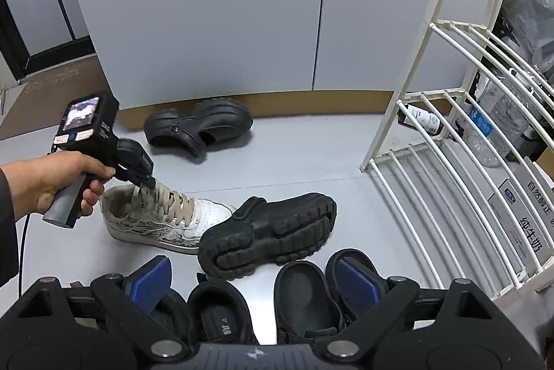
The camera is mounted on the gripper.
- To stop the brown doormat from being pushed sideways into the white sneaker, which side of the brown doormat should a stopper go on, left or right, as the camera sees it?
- right
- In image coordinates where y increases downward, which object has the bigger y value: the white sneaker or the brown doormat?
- the white sneaker
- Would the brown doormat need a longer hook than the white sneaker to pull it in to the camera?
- yes
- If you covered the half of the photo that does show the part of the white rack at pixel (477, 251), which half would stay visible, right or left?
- left
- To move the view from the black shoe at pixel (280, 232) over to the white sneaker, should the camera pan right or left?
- left
